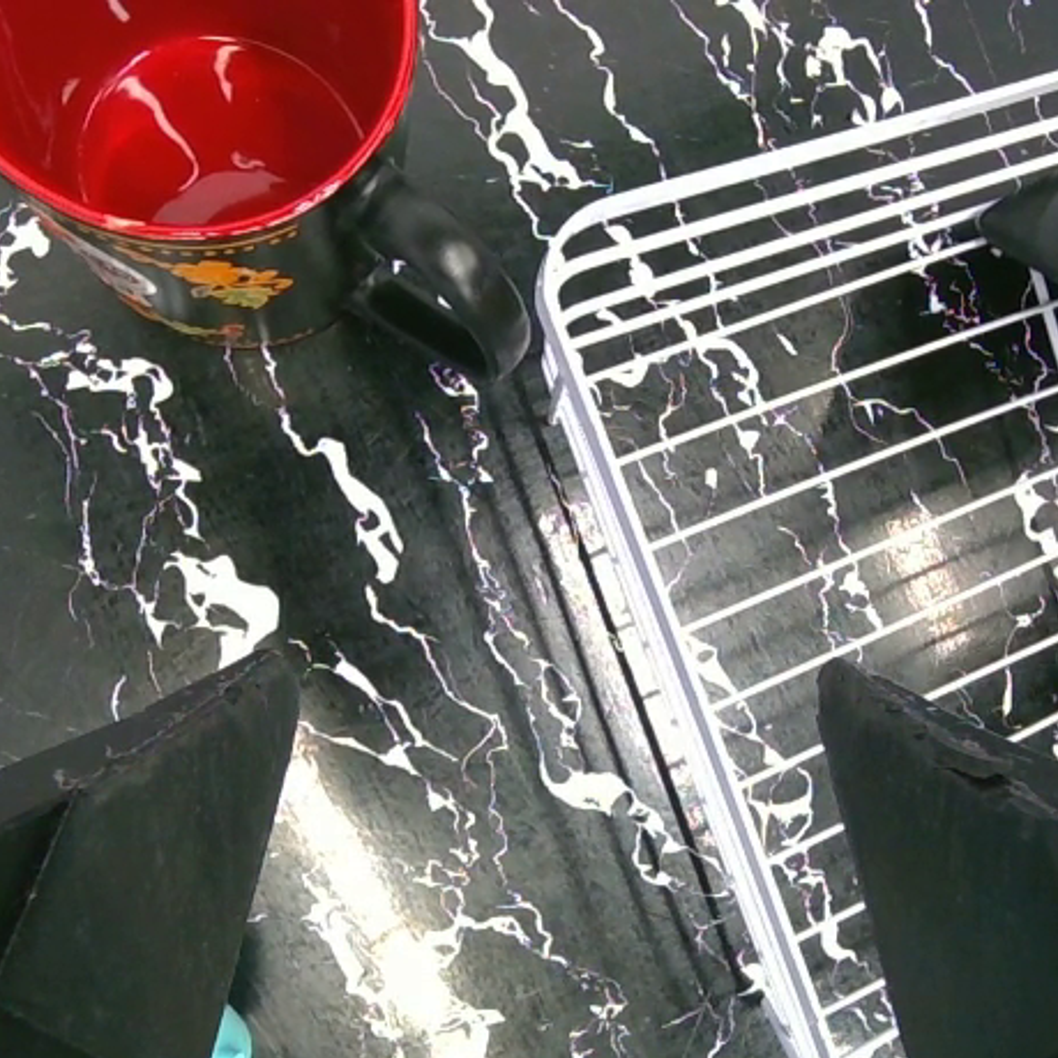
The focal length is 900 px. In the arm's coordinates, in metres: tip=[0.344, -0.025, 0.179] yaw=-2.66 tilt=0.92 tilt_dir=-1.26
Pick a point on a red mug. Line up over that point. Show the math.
Red mug: pixel (208, 148)
Where the gripper would land: (458, 630)
Gap right in the picture ~ -0.084 m
Gap up in the picture ~ 0.154 m
Picture right, in the arm's axes = (cos(yaw), sin(yaw)) = (cos(-2.66), sin(-2.66)) = (-0.886, -0.463)
Picture up, in the arm's axes = (-sin(yaw), cos(yaw)) = (0.463, -0.886)
Move = gap right * picture right + gap up * picture up = -0.084 * (-0.886, -0.463) + 0.154 * (0.463, -0.886) = (0.146, -0.098) m
Goal = tip + move = (0.344, -0.025) + (0.146, -0.098) = (0.490, -0.123) m
Distance to move = sqrt(0.146**2 + (-0.098)**2) = 0.176 m
Lined up to begin with (within 0.02 m)? 0.176 >= 0.02, so no
